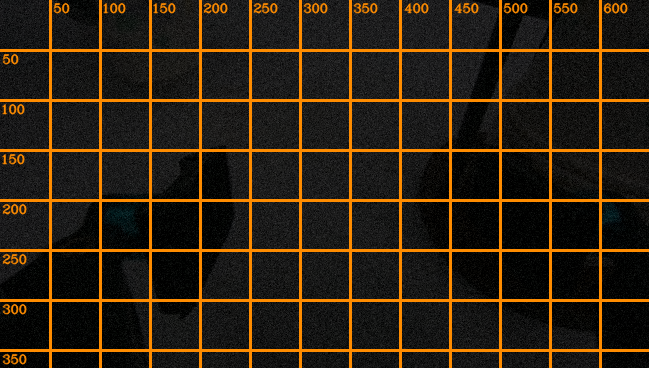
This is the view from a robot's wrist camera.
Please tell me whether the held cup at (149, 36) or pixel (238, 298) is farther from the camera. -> the held cup at (149, 36)
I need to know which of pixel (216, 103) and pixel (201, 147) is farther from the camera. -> pixel (216, 103)
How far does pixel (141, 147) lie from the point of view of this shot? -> about 7.3 inches
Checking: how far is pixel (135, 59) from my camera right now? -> about 7.7 inches
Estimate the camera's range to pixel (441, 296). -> about 5.1 inches
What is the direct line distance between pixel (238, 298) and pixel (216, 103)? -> about 5.4 inches
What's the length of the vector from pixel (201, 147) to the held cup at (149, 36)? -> about 2.8 inches
